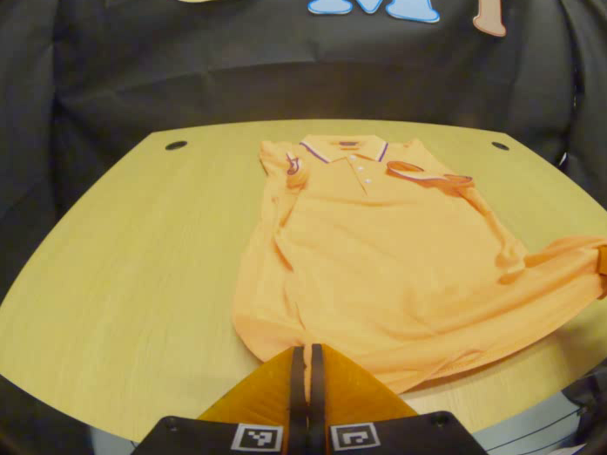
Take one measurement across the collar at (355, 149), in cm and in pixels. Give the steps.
True span: about 16.5 cm
Edges: (306, 149), (387, 149)
Span in pixels = 387 - 306 = 81 px
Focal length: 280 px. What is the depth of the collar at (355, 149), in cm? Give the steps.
Distance from the camera = focal length * true span / span in pixels = 280 * 16.5 / 81 = 57.0 cm
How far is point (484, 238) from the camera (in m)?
0.32
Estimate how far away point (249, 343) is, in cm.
20.4
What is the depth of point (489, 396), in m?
0.15
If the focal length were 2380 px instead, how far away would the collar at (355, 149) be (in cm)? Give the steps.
Distance from the camera = focal length * true span / span in pixels = 2380 * 16.5 / 81 = 484.8 cm
